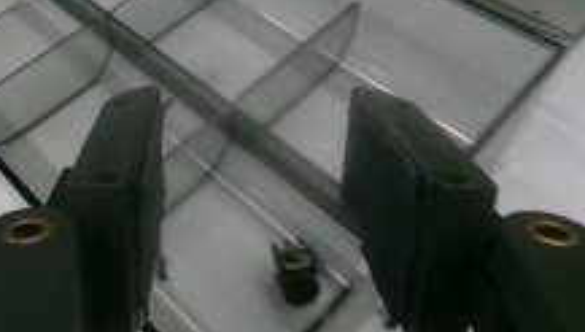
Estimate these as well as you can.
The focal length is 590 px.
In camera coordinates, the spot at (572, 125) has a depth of 20.1 centimeters.
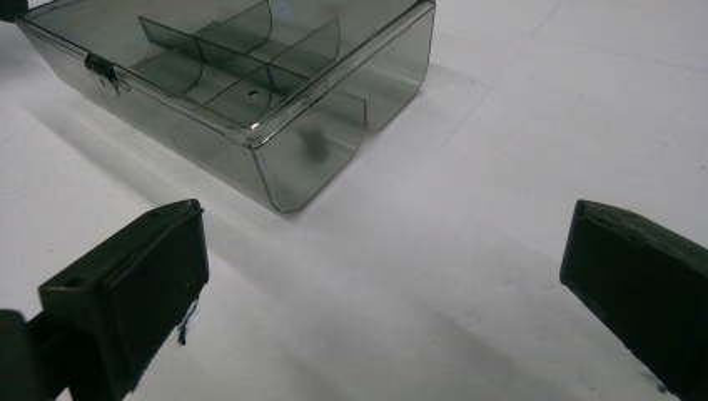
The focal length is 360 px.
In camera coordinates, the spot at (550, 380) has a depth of 10.9 centimeters.
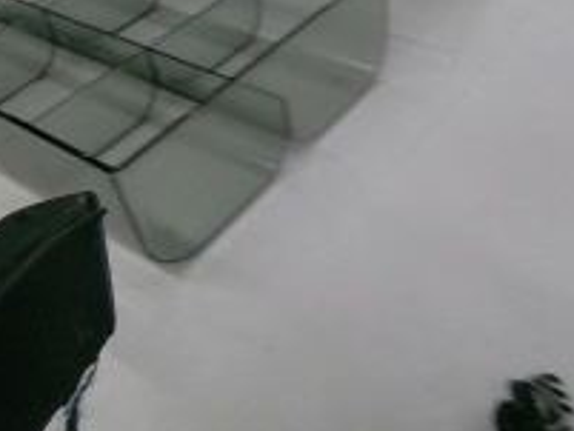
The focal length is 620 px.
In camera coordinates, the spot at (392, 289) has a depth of 16.9 centimeters.
